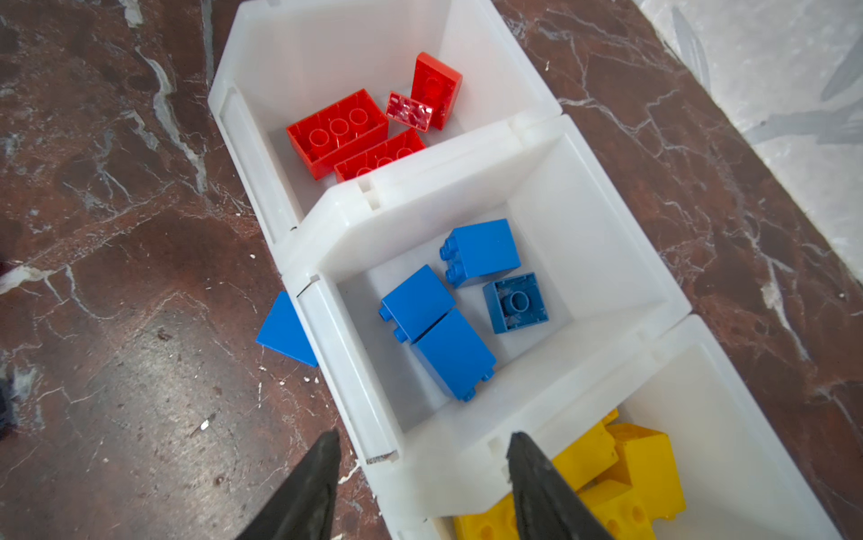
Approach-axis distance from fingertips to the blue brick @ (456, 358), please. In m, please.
Looks like 0.074 metres.

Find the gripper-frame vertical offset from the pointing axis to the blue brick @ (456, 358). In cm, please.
Shift 3.4 centimetres down.

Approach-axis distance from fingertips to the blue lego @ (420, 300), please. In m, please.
Looks like 0.107 metres.

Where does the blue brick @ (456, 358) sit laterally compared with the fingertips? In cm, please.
My estimate is 2.3 centimetres right.

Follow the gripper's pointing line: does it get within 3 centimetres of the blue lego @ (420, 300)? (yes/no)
Yes

